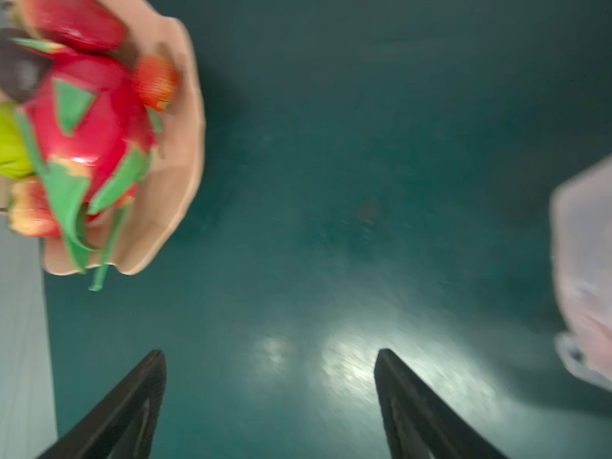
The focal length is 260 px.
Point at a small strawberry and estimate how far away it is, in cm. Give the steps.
Position in the image: (157, 74)
Edges: (134, 71), (175, 91)
Size in pixels = sqrt((175 - 134)^2 + (91 - 71)^2) = 46 px
True size ≈ 3.7 cm
Depth = focal length * true size / size in pixels = 260 * 3.7 / 46 = 20.9 cm
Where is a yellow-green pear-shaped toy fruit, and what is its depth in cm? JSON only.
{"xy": [6, 160], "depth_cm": 23.1}
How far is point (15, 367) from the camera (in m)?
0.360
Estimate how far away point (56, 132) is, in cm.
19.3
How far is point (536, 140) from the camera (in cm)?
19.7
